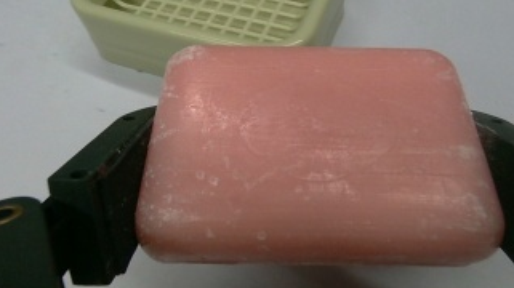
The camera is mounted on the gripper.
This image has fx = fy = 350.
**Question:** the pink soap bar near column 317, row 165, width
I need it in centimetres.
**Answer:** Measured across, the pink soap bar near column 317, row 165 comes to 4.8 centimetres.

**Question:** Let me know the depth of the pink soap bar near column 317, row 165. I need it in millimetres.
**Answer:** The distance from the camera to the pink soap bar near column 317, row 165 is 69 millimetres.

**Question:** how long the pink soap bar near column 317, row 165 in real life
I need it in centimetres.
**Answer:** Based on the photo, the length of the pink soap bar near column 317, row 165 is estimated at 6.9 centimetres.

